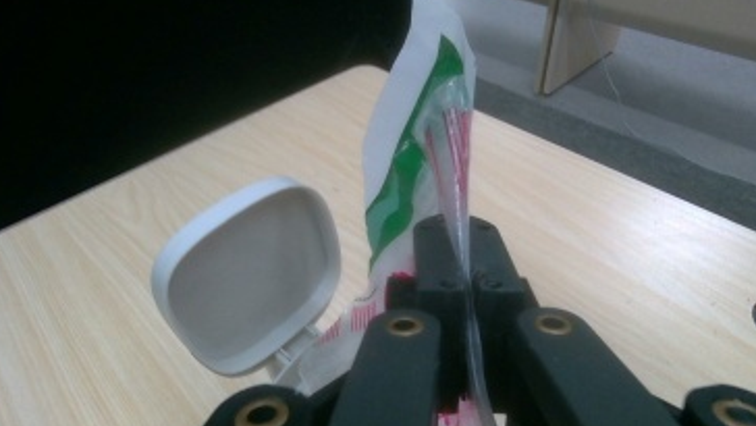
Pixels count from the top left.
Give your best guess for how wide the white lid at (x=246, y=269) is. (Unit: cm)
Around 7.3 cm
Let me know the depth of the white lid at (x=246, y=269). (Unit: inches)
Around 7.0 in
